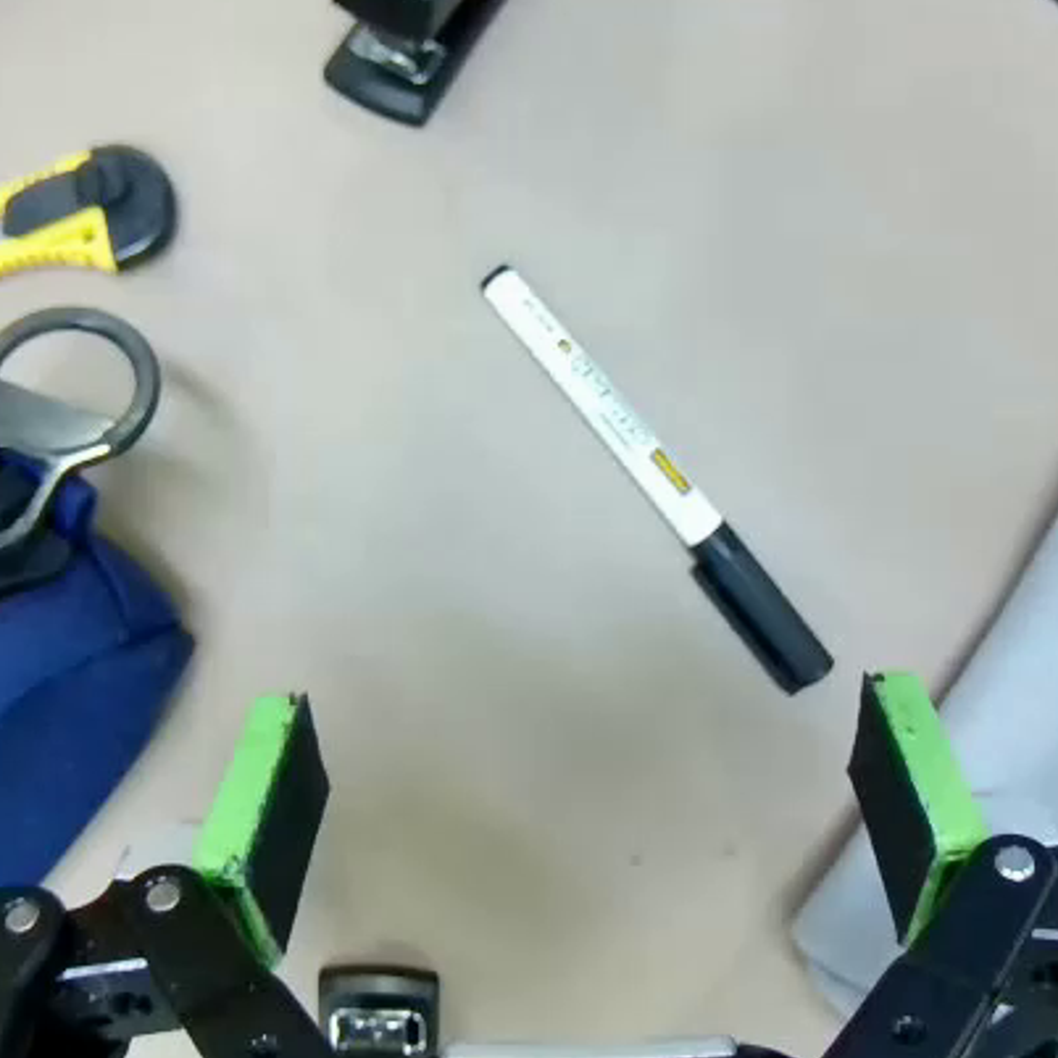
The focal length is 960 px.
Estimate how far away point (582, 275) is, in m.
0.255
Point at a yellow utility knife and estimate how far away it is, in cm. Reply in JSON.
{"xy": [98, 209], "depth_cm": 23.1}
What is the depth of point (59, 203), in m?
0.230
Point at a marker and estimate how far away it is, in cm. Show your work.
Location: (735, 582)
Edges: (495, 270), (811, 681)
Span in pixels = sqrt((811 - 495)^2 + (681 - 270)^2) = 518 px
Real span ≈ 13.9 cm
Distance = focal length * real span / span in pixels = 960 * 13.9 / 518 = 25.8 cm
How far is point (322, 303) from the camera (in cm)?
24.5
